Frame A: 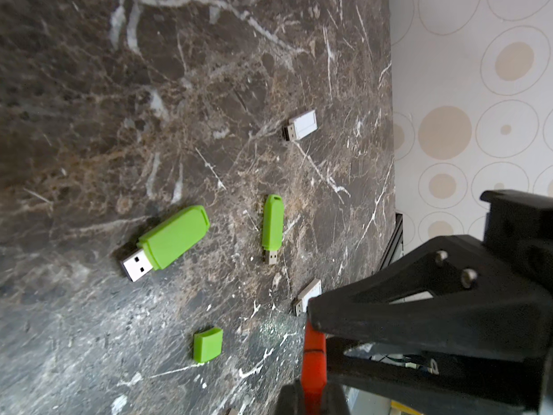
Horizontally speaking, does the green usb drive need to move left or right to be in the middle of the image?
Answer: Right.
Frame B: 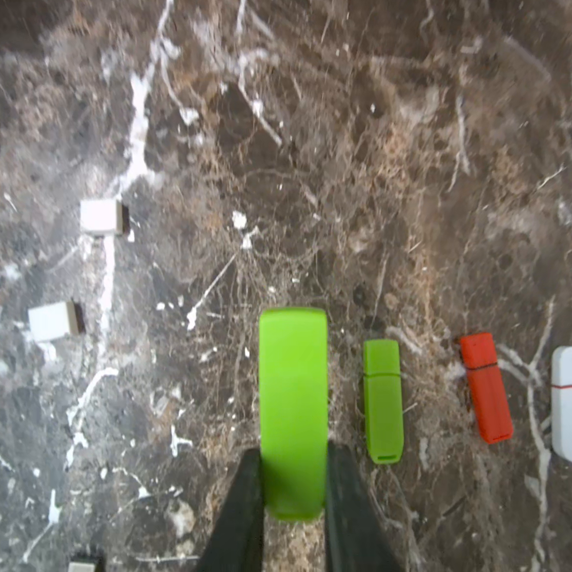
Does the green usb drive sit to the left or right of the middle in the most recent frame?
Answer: Right.
